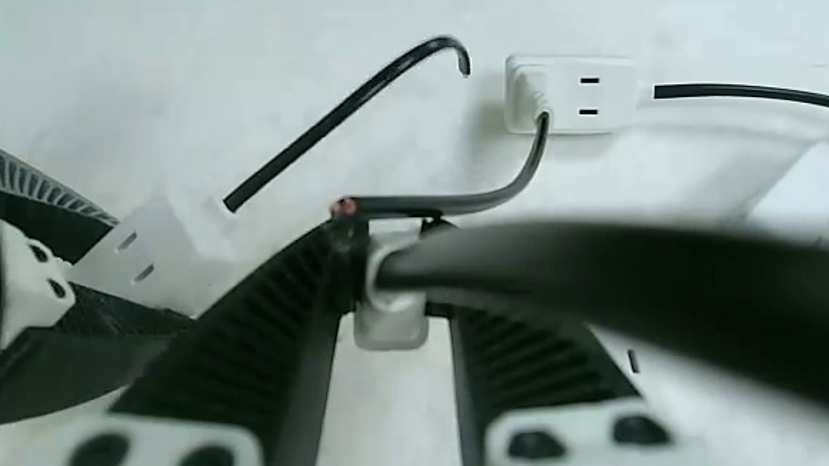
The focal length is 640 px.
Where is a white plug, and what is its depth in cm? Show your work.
Position in the image: (591, 95)
Edge pixels: (507, 93), (638, 96)
Apparent size = √((638 − 507)² + (96 − 93)²) = 131 px
Physical size ≈ 5.2 cm
Depth = focal length × physical size ÷ apparent size = 640 × 5.2 ÷ 131 = 25.4 cm
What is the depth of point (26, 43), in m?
0.332
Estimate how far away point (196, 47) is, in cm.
31.8
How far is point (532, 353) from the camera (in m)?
0.092
